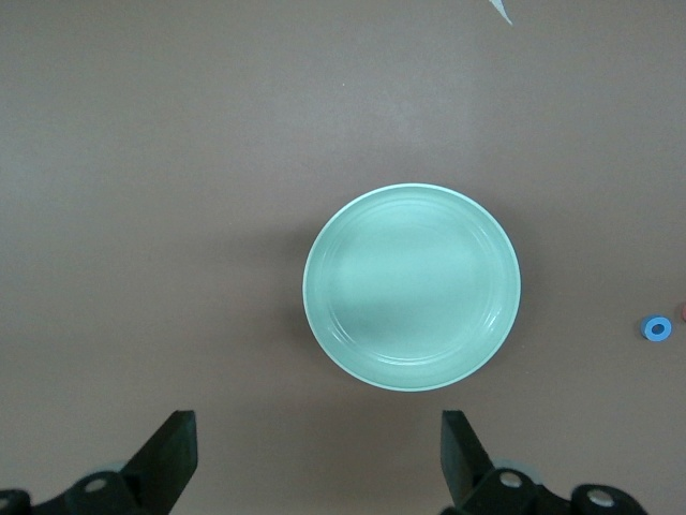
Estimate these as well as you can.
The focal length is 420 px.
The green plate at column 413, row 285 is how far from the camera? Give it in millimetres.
401 mm
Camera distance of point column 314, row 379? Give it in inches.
17.0 in
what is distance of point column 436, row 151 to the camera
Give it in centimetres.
37.9 cm
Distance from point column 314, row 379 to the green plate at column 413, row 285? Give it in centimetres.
14.2 cm
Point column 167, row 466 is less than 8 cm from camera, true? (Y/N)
N
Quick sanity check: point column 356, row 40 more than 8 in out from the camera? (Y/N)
Y
